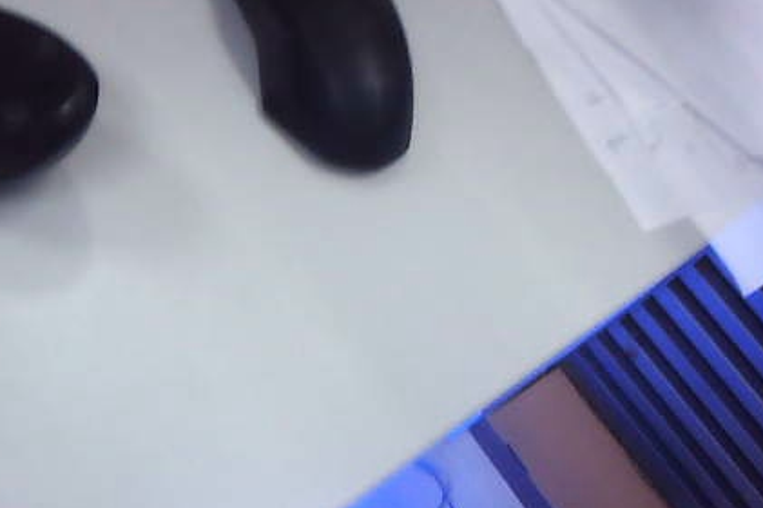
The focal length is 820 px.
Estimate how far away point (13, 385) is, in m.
0.260
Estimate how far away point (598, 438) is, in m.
1.247
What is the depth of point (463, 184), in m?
0.354
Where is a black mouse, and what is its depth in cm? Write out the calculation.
Location: (319, 13)
Edges: (259, 66), (401, 27)
Size in the image = sqrt((401 - 259)^2 + (66 - 27)^2) = 147 px
Physical size: about 6.0 cm
Depth = focal length * physical size / size in the image = 820 * 6.0 / 147 = 33.5 cm
